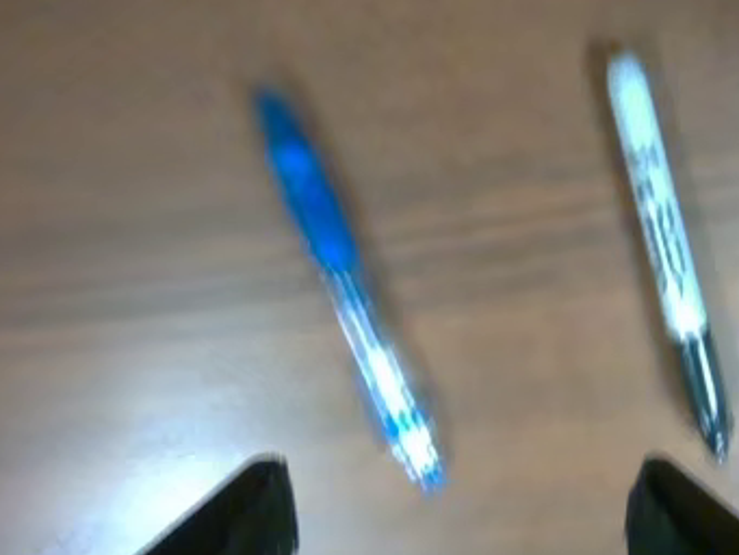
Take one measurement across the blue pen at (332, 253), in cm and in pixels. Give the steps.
Actual span: about 14.1 cm
Opposite edges: (263, 87), (432, 489)
Apparent span = sqrt((432 - 263)^2 + (489 - 87)^2) = 436 px
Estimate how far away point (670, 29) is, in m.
0.185
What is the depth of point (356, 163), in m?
0.200
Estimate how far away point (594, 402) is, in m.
0.227
